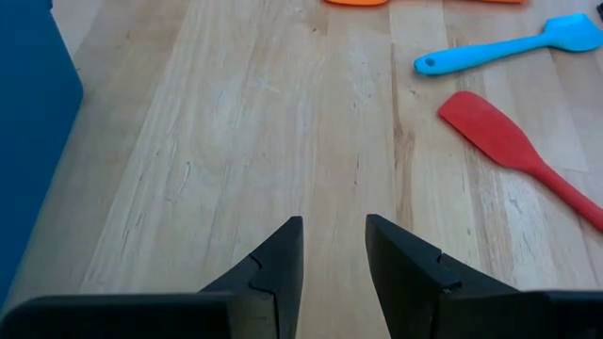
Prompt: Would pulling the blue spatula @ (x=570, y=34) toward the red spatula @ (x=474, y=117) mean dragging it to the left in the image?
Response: yes

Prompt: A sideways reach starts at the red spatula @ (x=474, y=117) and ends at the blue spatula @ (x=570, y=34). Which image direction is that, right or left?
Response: right

